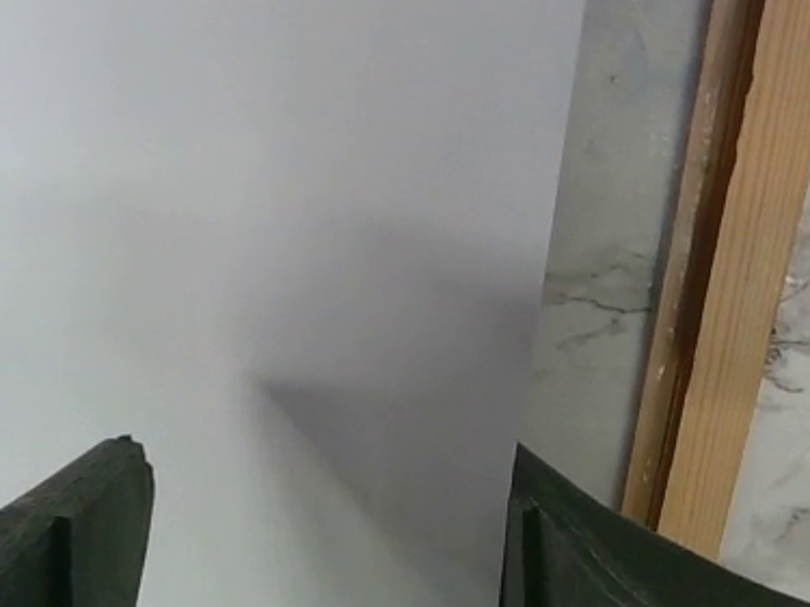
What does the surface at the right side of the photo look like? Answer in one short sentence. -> It is a pale, marble-patterned surface with dark veins.
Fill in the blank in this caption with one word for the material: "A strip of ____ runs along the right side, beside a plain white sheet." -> Wood
How much farther forward along the tool axis is the point at (772,191) than the fingertips? Measure in centimetres. A rough figure will do. -> 5 cm
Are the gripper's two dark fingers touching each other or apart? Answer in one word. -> Apart
